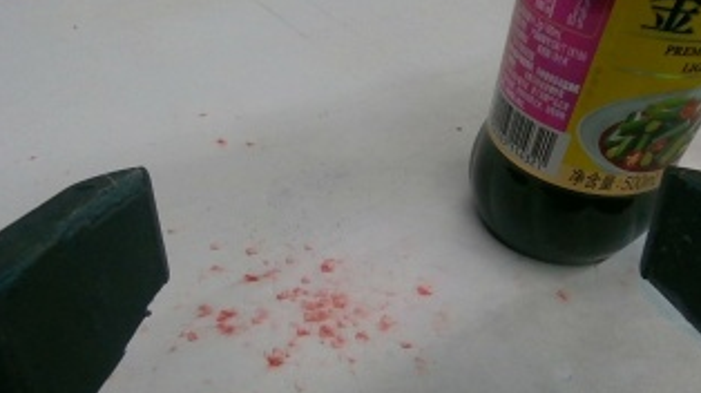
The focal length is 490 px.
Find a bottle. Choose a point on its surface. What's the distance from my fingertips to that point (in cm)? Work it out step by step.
Where the fingertips would meet: at (423, 223), depth: about 11.2 cm
Bottle: at (606, 90), depth: about 15.1 cm
Forward = object depth - fingertip depth = 15.1 - 11.2 = 3.9 cm
Right of the fingertips: about 6.1 cm
Down from the fingertips: about -4.1 cm
Straight-line distance = sqrt(forward^2 + right^2 + down^2) = sqrt(3.9^2 + 6.1^2 + (-4.1)^2) = 8.3 cm
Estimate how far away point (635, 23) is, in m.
0.137
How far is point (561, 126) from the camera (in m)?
0.164
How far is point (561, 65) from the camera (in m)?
0.154
